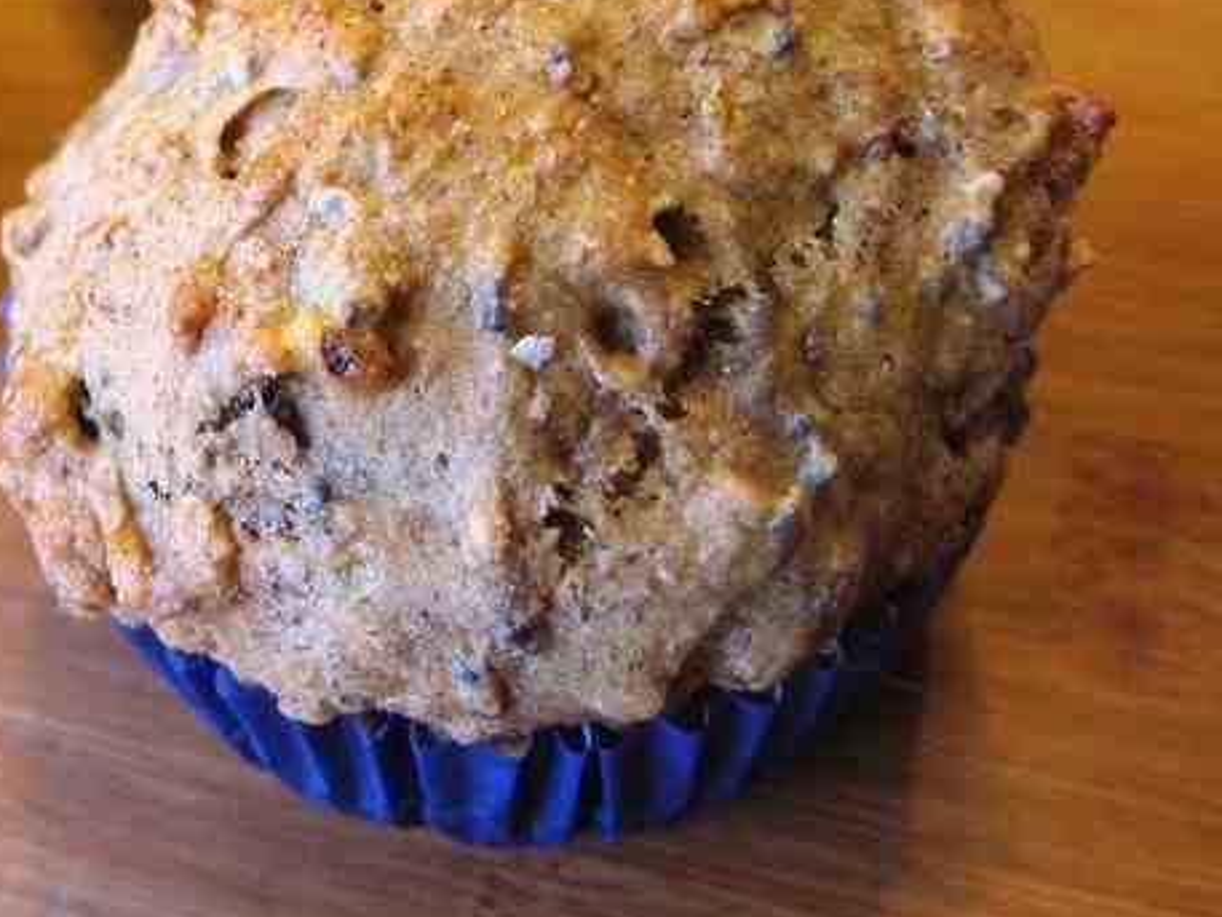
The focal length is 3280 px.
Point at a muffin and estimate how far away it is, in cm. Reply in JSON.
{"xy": [538, 319], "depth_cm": 21.8}
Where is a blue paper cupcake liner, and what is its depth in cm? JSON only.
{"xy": [557, 757], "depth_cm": 23.1}
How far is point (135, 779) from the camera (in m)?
0.252
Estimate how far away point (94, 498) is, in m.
0.232
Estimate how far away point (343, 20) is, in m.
0.232
